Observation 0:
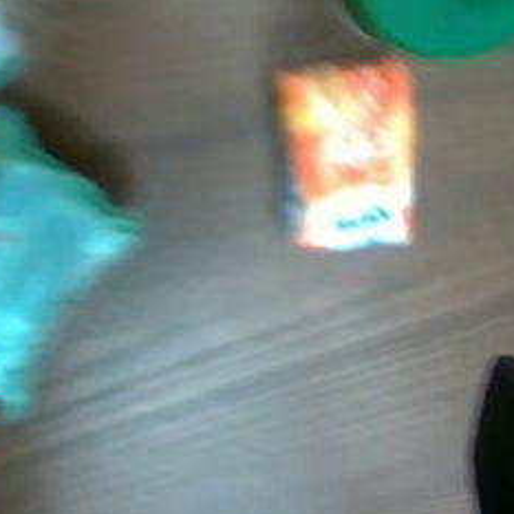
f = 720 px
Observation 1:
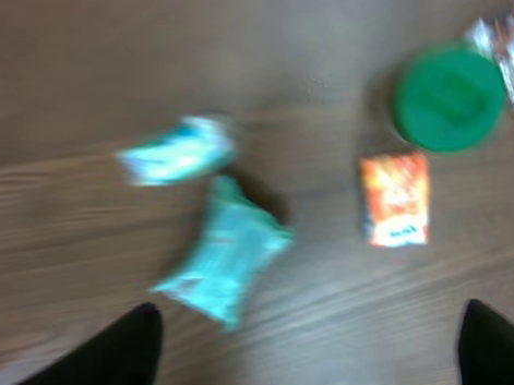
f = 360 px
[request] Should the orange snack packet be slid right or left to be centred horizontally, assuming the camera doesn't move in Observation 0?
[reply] left
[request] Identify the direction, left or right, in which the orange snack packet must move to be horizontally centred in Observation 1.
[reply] left
